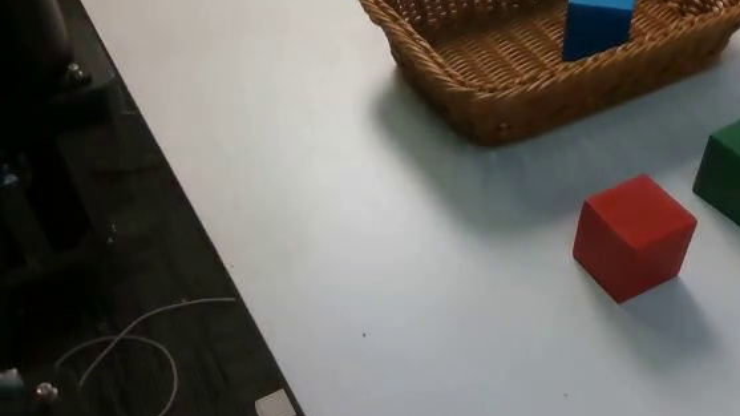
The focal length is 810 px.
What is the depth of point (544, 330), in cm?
49.4
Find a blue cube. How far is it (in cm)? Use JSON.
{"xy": [601, 5], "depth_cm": 62.4}
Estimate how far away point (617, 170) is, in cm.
59.4
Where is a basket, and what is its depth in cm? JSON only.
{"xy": [470, 13], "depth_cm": 70.7}
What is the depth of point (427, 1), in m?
0.680
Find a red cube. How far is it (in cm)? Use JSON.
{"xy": [635, 231], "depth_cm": 48.3}
